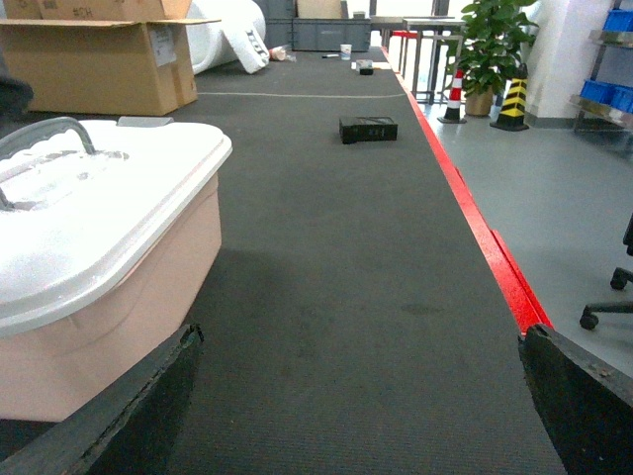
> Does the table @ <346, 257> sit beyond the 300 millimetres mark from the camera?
yes
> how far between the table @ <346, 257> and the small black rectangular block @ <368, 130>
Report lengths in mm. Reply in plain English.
In the real scene, the table @ <346, 257> and the small black rectangular block @ <368, 130> are separated by 530 millimetres, point to point.
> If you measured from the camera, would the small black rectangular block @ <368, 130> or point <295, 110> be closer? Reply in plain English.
When the small black rectangular block @ <368, 130> and point <295, 110> are compared by distance to the camera, the closer is the small black rectangular block @ <368, 130>.
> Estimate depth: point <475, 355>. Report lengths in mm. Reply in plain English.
From where the picture was taken, point <475, 355> is about 379 millimetres away.
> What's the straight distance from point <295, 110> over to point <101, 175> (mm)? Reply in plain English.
The distance separating point <295, 110> and point <101, 175> is roughly 1009 millimetres.
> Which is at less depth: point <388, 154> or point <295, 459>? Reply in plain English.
From the camera's viewpoint, the closer of point <388, 154> and point <295, 459> is point <295, 459>.
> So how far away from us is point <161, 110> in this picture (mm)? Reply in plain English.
In this image, the depth of point <161, 110> is roughly 1175 millimetres.
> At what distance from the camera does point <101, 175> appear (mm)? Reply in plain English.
Point <101, 175> sits 337 millimetres from the camera.
